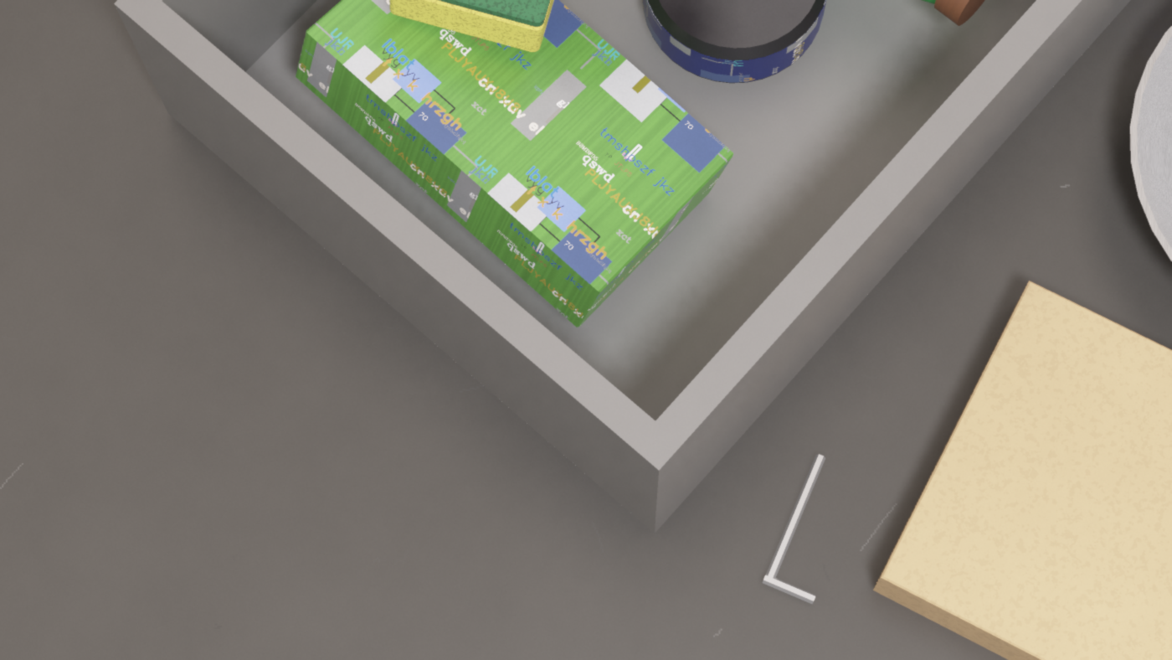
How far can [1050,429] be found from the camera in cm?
99.4

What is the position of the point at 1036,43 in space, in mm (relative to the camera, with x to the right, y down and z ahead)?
(185, -117, 950)

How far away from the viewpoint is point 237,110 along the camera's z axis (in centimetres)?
94.9

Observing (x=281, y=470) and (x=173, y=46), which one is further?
(x=281, y=470)

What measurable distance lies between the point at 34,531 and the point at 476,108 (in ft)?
0.884

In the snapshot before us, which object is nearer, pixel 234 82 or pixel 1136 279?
pixel 234 82

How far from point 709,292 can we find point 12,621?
339 millimetres

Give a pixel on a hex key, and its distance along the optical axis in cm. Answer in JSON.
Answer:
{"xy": [789, 534], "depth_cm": 101.0}

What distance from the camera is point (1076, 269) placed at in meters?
1.047

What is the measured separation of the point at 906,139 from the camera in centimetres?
106.3

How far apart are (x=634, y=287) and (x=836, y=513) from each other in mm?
136

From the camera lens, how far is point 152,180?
1.066 metres

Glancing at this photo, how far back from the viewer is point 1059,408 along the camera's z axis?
99.6 cm

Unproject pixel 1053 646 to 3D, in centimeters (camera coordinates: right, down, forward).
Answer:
(19.5, 13.2, 96.7)

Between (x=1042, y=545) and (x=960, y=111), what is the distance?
7.41 inches

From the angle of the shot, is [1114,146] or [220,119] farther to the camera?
[1114,146]

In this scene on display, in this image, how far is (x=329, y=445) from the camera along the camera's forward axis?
102.9cm

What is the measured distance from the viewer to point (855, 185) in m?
1.057
